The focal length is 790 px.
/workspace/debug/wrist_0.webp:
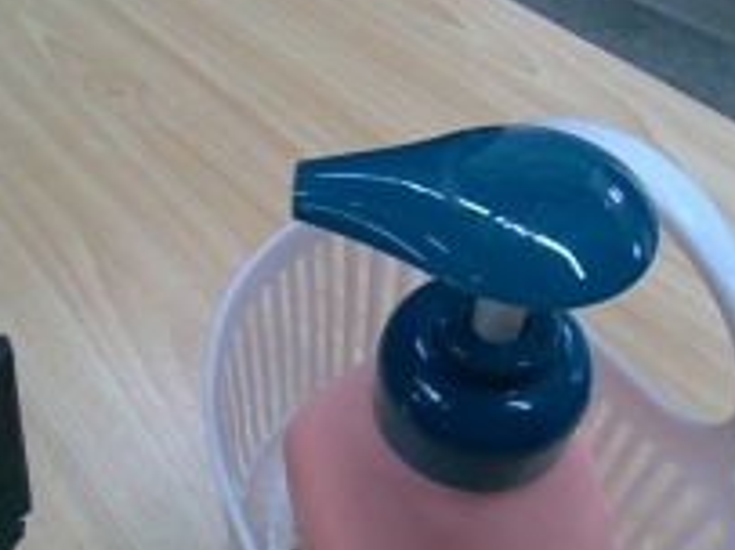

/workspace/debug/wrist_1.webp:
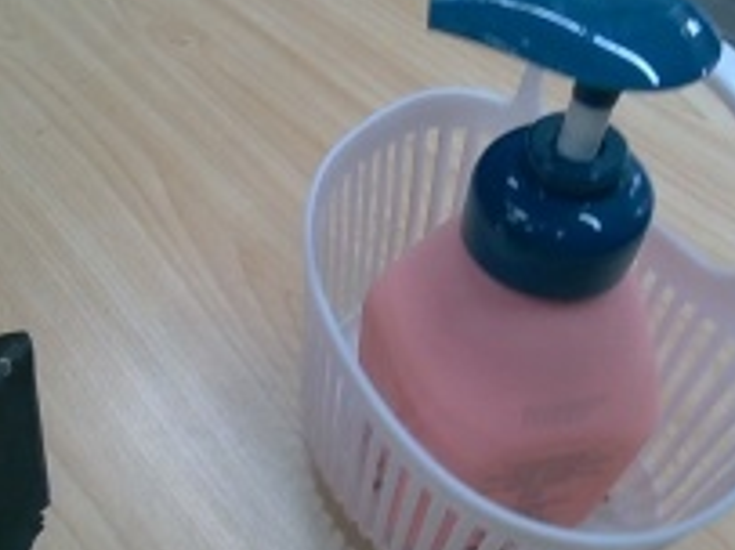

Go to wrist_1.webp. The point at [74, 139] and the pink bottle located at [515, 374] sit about 0.264 m from each other.
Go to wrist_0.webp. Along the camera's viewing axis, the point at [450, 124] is 0.374 m out.
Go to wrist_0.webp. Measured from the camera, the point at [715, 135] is 0.377 m away.
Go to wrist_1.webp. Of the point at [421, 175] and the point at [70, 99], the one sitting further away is the point at [70, 99].
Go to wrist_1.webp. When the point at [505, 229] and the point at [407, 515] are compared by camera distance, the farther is the point at [407, 515].
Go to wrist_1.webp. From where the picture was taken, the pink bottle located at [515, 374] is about 0.174 m away.
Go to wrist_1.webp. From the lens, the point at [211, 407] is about 0.274 m away.
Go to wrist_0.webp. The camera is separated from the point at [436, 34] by 0.419 m.
